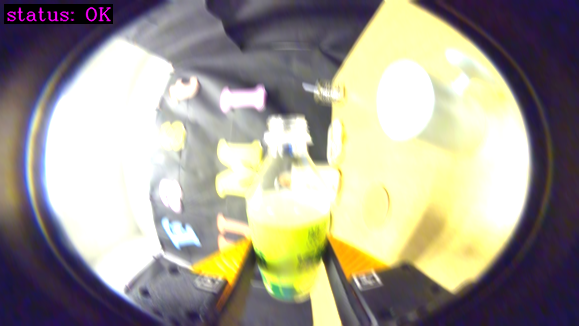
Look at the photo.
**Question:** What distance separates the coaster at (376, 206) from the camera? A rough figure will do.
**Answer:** 10 inches or so.

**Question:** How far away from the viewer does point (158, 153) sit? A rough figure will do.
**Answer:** 34 inches from the camera.

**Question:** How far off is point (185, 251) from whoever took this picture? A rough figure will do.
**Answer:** About 35 inches from the camera.

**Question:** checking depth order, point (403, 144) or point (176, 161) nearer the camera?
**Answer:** Should be point (403, 144).

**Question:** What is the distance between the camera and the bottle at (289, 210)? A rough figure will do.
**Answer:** I'd estimate 4 inches.

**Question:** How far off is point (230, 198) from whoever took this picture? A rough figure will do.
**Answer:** Estimated at 34 inches.

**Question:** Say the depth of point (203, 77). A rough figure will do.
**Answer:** I'd say 32 inches.

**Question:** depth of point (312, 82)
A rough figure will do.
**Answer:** It's about 31 inches away.

